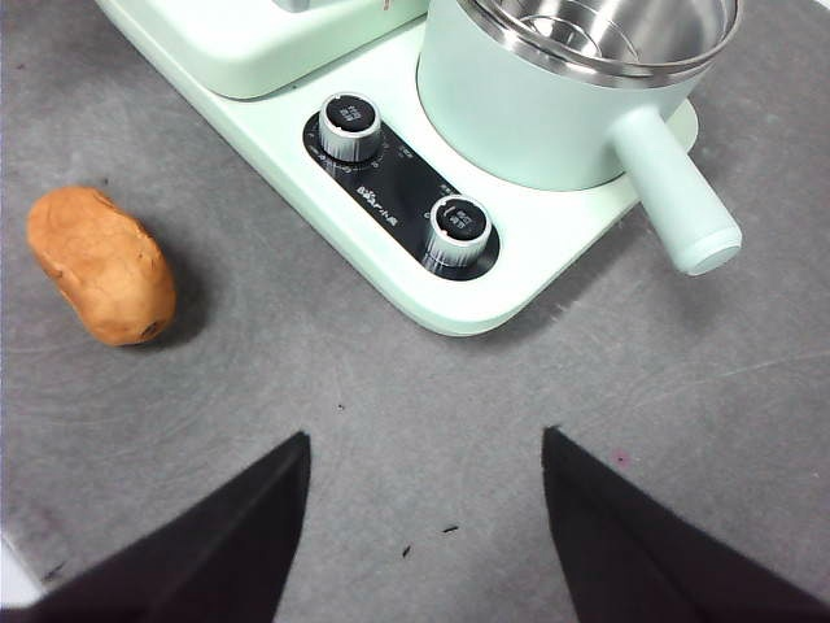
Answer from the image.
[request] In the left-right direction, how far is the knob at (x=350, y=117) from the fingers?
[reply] Left 4.0 cm
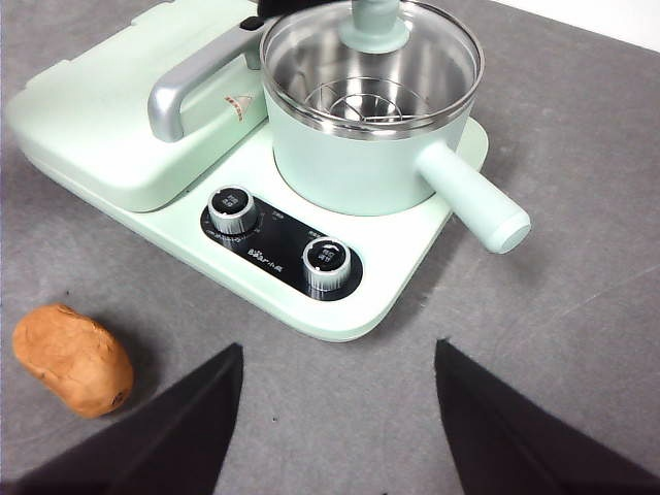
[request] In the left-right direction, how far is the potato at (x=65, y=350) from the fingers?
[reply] Left 17.8 cm
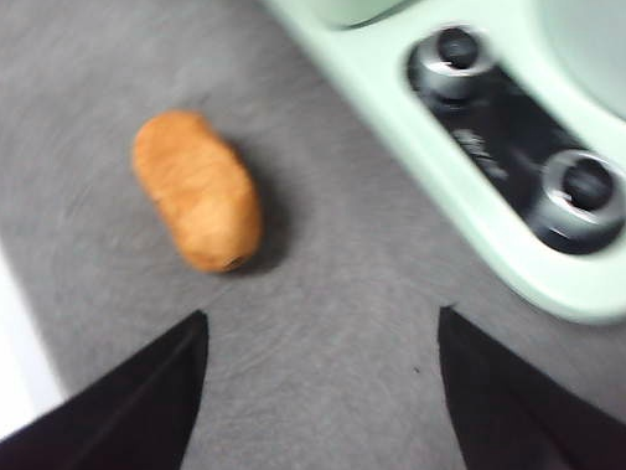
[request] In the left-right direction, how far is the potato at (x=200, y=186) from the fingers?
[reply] Left 6.0 cm
